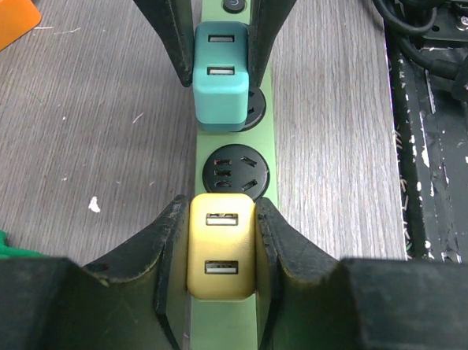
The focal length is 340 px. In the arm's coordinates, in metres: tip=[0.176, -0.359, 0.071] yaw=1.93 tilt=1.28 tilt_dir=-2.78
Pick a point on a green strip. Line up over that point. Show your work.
Green strip: pixel (222, 319)
Going straight down, the gripper lands at: (220, 204)
Error right in the picture ~ 0.000 m
Error up in the picture ~ -0.047 m
Picture right, in the arm's axes = (cos(yaw), sin(yaw)) = (cos(1.93), sin(1.93)) = (-0.352, 0.936)
Picture up, in the arm's axes = (-sin(yaw), cos(yaw)) = (-0.936, -0.352)
Move = error right * picture right + error up * picture up = 0.000 * (-0.352, 0.936) + (-0.047) * (-0.936, -0.352) = (0.044, 0.017) m
Goal = tip + move = (0.176, -0.359) + (0.044, 0.017) = (0.220, -0.342) m
Distance to move = sqrt(0.044**2 + 0.017**2) = 0.047 m
Lined up before moving (within 0.02 m)? 0.047 >= 0.02, so no
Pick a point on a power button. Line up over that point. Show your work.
Power button: pixel (234, 1)
Going straight down, the gripper lands at: (220, 204)
Error right in the picture ~ 0.008 m
Error up in the picture ~ 0.146 m
Picture right, in the arm's axes = (cos(yaw), sin(yaw)) = (cos(1.93), sin(1.93)) = (-0.352, 0.936)
Picture up, in the arm's axes = (-sin(yaw), cos(yaw)) = (-0.936, -0.352)
Move = error right * picture right + error up * picture up = 0.008 * (-0.352, 0.936) + 0.146 * (-0.936, -0.352) = (-0.139, -0.044) m
Goal = tip + move = (0.176, -0.359) + (-0.139, -0.044) = (0.037, -0.403) m
Distance to move = sqrt((-0.139)**2 + (-0.044)**2) = 0.146 m
Lined up before moving (within 0.02 m)? 0.146 >= 0.02, so no
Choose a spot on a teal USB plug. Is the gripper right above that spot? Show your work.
Teal USB plug: pixel (220, 49)
Going straight down, the gripper lands at: (220, 204)
Error right in the picture ~ 0.000 m
Error up in the picture ~ 0.067 m
Picture right, in the arm's axes = (cos(yaw), sin(yaw)) = (cos(1.93), sin(1.93)) = (-0.352, 0.936)
Picture up, in the arm's axes = (-sin(yaw), cos(yaw)) = (-0.936, -0.352)
Move = error right * picture right + error up * picture up = 0.000 * (-0.352, 0.936) + 0.067 * (-0.936, -0.352) = (-0.063, -0.024) m
Goal = tip + move = (0.176, -0.359) + (-0.063, -0.024) = (0.113, -0.383) m
Distance to move = sqrt((-0.063)**2 + (-0.024)**2) = 0.067 m
Lined up (within 0.02 m)? 0.067 >= 0.02, so no
